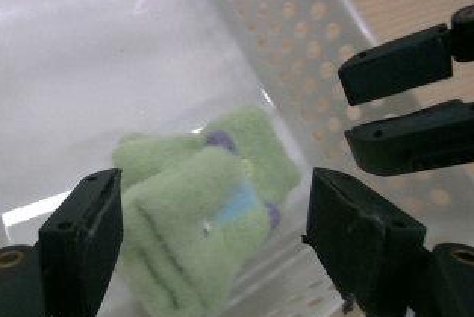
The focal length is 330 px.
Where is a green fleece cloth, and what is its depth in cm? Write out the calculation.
Location: (209, 181)
Endpoints: (190, 134), (227, 293)
Apparent span = √((227 - 190)² + (293 - 134)²) = 163 px
True span ≈ 7.7 cm
Depth = focal length × true span / apparent span = 330 × 7.7 / 163 = 15.6 cm
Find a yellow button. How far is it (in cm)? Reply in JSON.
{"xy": [247, 164], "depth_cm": 17.6}
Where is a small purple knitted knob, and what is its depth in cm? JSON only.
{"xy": [218, 140], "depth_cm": 16.1}
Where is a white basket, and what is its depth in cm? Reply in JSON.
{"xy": [24, 72], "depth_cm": 19.5}
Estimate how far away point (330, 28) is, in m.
0.186
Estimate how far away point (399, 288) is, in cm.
6.8
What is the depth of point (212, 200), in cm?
14.6
